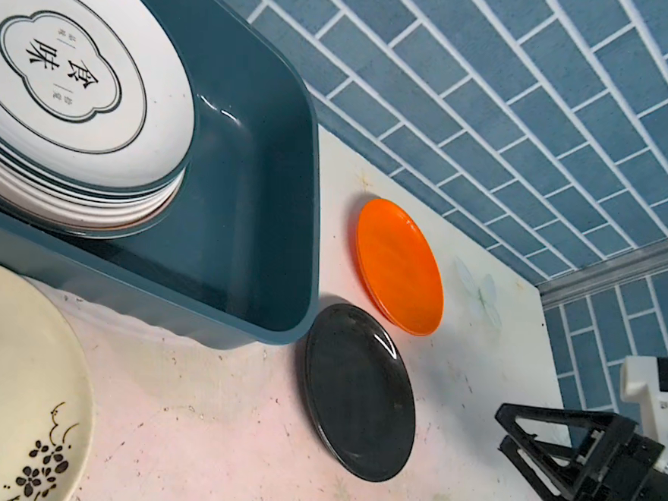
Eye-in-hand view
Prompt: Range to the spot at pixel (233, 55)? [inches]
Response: 17.2

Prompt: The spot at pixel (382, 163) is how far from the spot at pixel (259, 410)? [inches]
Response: 16.6

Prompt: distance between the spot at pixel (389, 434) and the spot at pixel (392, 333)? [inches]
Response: 4.7

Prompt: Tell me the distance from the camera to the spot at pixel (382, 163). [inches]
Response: 28.6

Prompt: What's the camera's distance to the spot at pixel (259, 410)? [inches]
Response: 15.0

